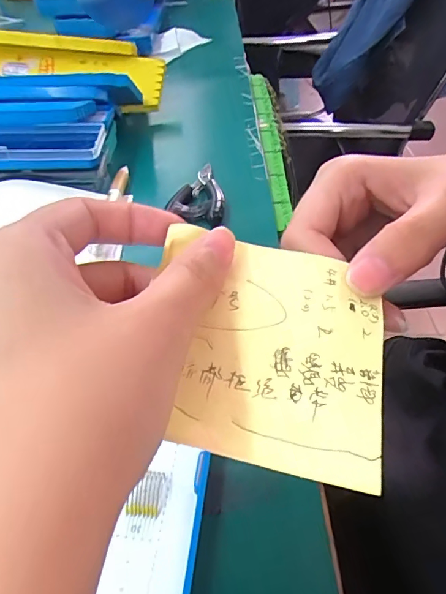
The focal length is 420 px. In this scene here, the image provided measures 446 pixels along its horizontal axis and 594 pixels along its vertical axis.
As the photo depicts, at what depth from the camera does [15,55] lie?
51.2 cm

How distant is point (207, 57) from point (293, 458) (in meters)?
0.72

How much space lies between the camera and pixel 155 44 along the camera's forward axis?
0.65m

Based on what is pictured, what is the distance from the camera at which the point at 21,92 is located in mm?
414

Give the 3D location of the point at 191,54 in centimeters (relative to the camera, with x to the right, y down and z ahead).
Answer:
(-5.0, -38.6, 67.4)

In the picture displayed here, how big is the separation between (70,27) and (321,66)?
0.61 meters

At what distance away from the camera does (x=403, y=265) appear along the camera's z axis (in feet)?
0.48

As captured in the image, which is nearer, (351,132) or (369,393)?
(369,393)

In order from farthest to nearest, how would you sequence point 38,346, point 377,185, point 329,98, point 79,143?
point 329,98 > point 79,143 > point 377,185 > point 38,346

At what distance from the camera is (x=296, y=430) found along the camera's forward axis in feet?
0.40

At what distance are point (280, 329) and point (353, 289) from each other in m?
0.03

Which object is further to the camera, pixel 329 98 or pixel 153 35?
pixel 329 98

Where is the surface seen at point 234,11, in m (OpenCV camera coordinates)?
(0.029, -0.689, 1.026)

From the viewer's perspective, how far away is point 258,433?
12.0 centimetres

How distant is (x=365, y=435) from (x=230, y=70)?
2.184 feet

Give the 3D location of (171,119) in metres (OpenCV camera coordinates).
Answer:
(-0.066, -0.228, 0.542)

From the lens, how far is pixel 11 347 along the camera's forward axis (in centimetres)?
8.7

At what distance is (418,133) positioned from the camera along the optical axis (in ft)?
2.52

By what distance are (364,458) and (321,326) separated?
0.04 meters

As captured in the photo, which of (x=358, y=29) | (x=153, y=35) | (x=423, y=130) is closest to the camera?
(x=153, y=35)

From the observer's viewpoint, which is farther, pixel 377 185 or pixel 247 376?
pixel 377 185

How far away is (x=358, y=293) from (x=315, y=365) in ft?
0.11

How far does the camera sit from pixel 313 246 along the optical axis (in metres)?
0.16
